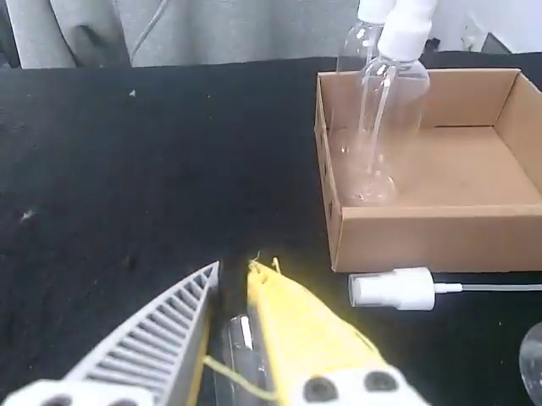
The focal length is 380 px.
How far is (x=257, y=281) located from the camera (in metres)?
0.11

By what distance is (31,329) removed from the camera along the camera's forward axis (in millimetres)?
223

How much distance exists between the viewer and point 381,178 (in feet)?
0.93

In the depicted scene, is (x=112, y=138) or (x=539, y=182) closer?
(x=539, y=182)

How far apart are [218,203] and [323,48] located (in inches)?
15.20

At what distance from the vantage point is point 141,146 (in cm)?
34.9

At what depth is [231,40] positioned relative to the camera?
1.848ft

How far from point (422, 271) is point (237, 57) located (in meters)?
0.46

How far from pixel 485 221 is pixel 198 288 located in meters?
0.15

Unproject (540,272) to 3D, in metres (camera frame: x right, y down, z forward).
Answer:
(0.166, 0.044, 0.230)

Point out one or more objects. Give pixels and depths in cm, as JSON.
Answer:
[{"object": "cardboard box", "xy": [440, 238], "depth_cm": 20.7}]

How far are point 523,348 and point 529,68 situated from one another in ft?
1.05

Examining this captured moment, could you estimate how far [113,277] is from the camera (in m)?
0.25

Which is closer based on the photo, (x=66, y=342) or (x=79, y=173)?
(x=66, y=342)

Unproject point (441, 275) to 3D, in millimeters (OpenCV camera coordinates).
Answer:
(107, 46, 231)

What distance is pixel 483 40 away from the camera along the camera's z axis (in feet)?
4.22

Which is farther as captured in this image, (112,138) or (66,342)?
(112,138)

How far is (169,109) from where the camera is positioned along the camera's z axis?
0.39 metres
